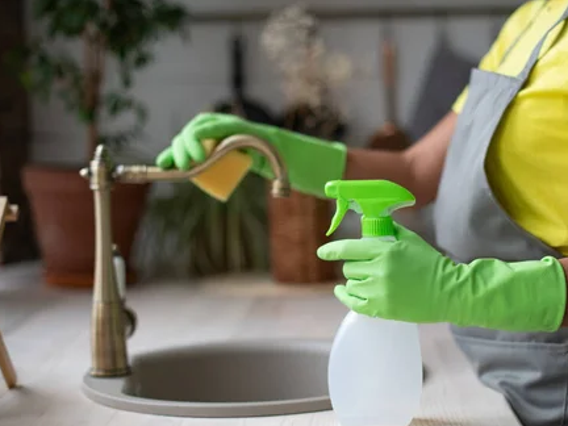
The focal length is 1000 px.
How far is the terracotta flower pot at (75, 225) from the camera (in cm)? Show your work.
Edges: (23, 186), (149, 186)
True size ≈ 27.5 cm
Size in pixels = 149 - 23 = 126 px
Depth = focal length × true size / size in pixels = 1000 × 27.5 / 126 = 218.3 cm
